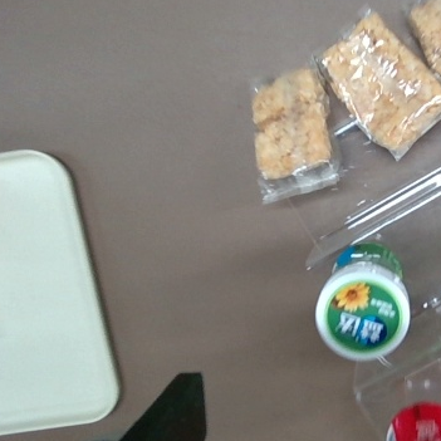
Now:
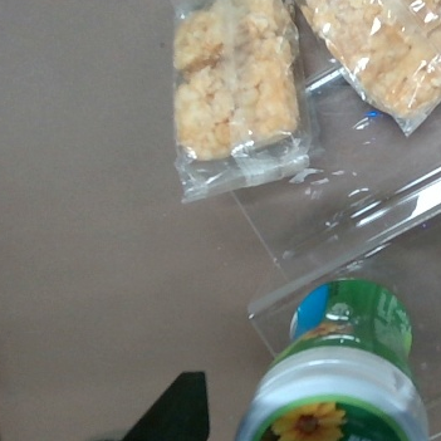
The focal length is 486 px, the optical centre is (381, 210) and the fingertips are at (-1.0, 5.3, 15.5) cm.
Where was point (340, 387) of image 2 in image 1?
[367, 276]
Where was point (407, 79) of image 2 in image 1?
[396, 127]
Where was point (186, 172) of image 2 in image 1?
[264, 186]
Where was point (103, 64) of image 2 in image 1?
[203, 120]
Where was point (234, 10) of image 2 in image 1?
[290, 87]
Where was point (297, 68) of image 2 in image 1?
[328, 121]
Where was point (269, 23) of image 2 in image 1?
[312, 94]
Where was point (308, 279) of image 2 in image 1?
[340, 245]
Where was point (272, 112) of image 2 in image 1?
[316, 148]
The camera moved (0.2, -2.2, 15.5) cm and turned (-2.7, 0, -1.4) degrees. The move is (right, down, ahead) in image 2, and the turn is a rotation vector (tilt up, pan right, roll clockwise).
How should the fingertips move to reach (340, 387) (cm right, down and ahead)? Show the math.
Same point in image 1: (367, 276)
Lens distortion: small
Corrected for the turn = (367, 276) rotated by (2.7, 0, 1.4) degrees = (366, 252)
Shift in y = 252 - 387 = -135 px
Pixels from centre = 252 - 210 = 42 px
Depth = (focal length × move down - pixels from centre × move ahead) / shift = (486 × (-2.2) - 42 × 15.5) / (-135) = (-1069.2 - 651) / (-135) = -1720.2 / (-135) = 12.7 cm
Right of the camera = (x - centre x) × depth / focal length = (340 - 381) × 12.7 / 486 = -1.1 cm
Down from the camera = (y - centre y) × depth / focal length = (387 - 210) × 12.7 / 486 = 4.6 cm
Offset = (right, down, depth) - fingertips = (-1.1, 4.6, 12.7) - (-1.0, 5.3, 15.5) = (-0.1, -0.7, -2.8) cm
Would the fingertips close on that exact spot? maybe
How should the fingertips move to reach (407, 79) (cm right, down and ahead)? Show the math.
Same point in image 1: (396, 127)
Lens distortion: small
Corrected for the turn = (396, 127) rotated by (2.7, 0, 1.4) degrees = (398, 104)
Shift in y = 104 - 79 = 25 px
Pixels from centre = 104 - 210 = -106 px
Depth = (focal length × move down - pixels from centre × move ahead) / shift = (486 × (-2.2) - (-106) × 15.5) / 25 = (-1069.2 - (-1643)) / 25 = 573.8 / 25 = 23.0 cm
Right of the camera = (x - centre x) × depth / focal length = (407 - 381) × 23.0 / 486 = 1.2 cm
Down from the camera = (y - centre y) × depth / focal length = (79 - 210) × 23.0 / 486 = -6.2 cm
Offset = (right, down, depth) - fingertips = (1.2, -6.2, 23.0) - (-1.0, 5.3, 15.5) = (2.2, -11.5, 7.5) cm
Would the fingertips close on that exact spot? no
